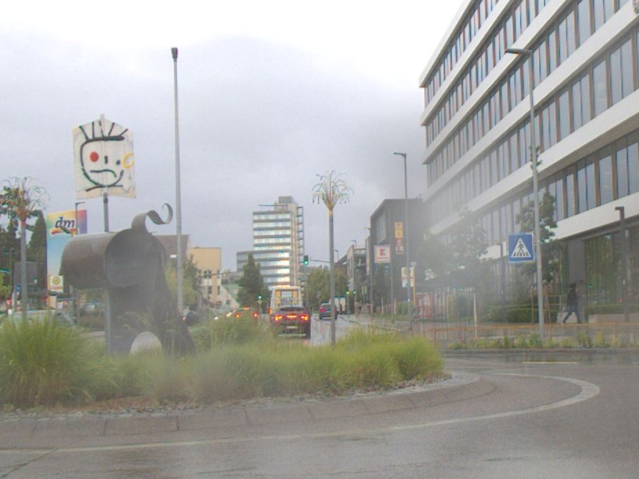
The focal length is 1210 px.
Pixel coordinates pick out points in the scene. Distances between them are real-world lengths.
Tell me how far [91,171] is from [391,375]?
5928 mm

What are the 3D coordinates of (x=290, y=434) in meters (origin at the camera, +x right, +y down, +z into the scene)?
(-0.29, 1.91, 12.43)

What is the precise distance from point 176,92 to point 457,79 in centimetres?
797

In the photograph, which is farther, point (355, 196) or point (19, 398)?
point (355, 196)

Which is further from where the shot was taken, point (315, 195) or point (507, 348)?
point (507, 348)

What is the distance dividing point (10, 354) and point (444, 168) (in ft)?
67.6

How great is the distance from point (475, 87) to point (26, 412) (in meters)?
21.3

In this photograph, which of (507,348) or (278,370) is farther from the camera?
(507,348)

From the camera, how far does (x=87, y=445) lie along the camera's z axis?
12434 mm

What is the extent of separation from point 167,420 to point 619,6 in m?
50.7

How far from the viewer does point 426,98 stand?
33997 millimetres

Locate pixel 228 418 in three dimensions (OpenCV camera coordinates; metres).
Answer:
(-1.01, 1.91, 13.59)

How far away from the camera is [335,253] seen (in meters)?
17.7

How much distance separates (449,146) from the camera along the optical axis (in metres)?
34.0

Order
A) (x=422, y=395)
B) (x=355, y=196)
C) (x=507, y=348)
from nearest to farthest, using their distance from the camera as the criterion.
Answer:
(x=422, y=395)
(x=355, y=196)
(x=507, y=348)

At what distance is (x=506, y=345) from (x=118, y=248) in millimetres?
17006

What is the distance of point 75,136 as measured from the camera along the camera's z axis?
61.5 ft

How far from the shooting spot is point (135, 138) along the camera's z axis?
18893 mm

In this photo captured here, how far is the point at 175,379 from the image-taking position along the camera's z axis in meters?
14.7

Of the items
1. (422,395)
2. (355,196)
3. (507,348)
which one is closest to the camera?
(422,395)

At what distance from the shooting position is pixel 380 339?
63.3 feet

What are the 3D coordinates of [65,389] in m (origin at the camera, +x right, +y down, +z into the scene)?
(-3.12, 1.77, 15.30)

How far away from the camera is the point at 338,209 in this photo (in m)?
17.9
